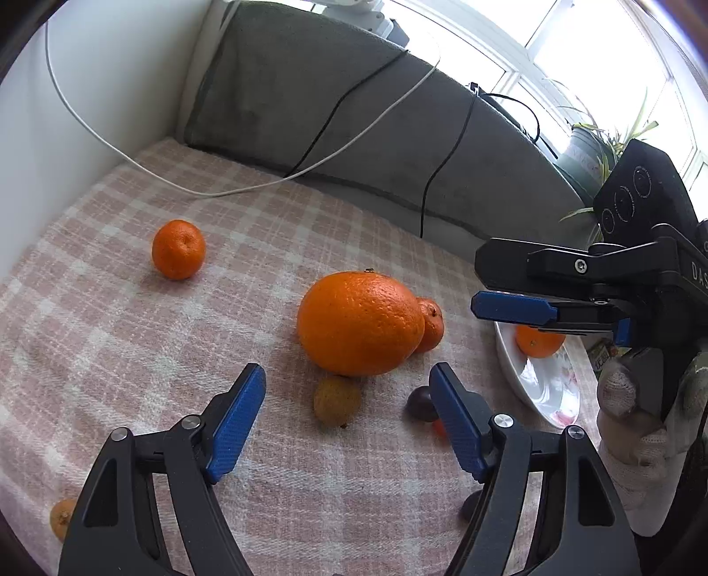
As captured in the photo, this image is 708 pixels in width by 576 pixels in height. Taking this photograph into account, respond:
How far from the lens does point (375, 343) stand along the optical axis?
13.0 cm

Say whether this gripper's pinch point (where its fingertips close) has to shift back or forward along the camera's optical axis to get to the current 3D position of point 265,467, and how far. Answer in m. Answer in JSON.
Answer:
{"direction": "back", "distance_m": 0.022}

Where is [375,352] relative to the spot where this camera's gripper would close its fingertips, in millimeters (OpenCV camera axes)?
(13, -6, 2)

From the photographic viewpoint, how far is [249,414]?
0.304 ft

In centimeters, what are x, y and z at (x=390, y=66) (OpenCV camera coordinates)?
(4.5, -24.6, 21.5)

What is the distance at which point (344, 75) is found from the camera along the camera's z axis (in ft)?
0.73

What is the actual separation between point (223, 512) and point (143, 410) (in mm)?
61

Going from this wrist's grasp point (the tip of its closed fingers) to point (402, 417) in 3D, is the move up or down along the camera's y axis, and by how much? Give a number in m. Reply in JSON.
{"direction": "down", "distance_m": 0.044}

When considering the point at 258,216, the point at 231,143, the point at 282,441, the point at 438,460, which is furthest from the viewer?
the point at 231,143

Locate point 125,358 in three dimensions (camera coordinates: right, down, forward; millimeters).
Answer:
(-118, 33, 105)

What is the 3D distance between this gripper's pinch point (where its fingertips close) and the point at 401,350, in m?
0.03

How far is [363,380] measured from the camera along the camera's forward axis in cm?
16.9

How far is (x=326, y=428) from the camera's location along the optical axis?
13.7 cm

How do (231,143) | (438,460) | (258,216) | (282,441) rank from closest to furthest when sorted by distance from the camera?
(282,441) < (438,460) < (258,216) < (231,143)

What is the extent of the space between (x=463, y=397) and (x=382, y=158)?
0.29 meters

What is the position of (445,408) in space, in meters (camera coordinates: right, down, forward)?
(0.036, 0.042, 0.091)

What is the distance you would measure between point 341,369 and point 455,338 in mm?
142

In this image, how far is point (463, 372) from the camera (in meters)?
0.21

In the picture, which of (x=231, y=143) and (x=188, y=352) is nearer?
(x=188, y=352)

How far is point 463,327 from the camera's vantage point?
0.831ft

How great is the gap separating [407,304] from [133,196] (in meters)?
0.23

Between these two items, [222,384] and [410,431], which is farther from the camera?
[410,431]

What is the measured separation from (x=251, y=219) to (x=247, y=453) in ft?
0.59

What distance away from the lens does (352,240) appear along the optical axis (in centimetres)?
26.0

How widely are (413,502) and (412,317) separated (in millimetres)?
112

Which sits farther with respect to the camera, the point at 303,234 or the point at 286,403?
the point at 303,234

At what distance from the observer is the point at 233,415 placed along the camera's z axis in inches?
3.15
